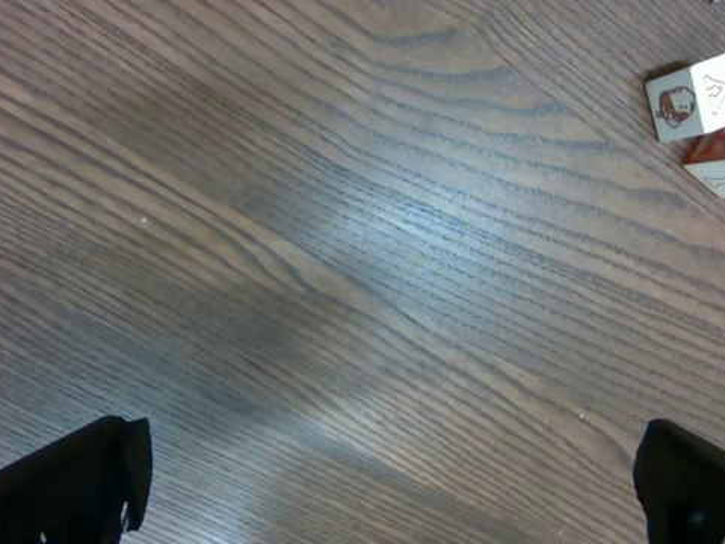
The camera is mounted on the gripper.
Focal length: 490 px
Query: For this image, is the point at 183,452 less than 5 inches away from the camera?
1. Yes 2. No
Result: 2
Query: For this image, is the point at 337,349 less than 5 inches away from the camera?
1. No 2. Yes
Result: 1
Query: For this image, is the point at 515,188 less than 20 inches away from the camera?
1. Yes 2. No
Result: 1
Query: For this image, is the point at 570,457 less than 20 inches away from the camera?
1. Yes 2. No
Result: 1
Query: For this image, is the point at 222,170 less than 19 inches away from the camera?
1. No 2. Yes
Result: 2
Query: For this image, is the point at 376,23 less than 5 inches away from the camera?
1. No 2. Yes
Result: 1
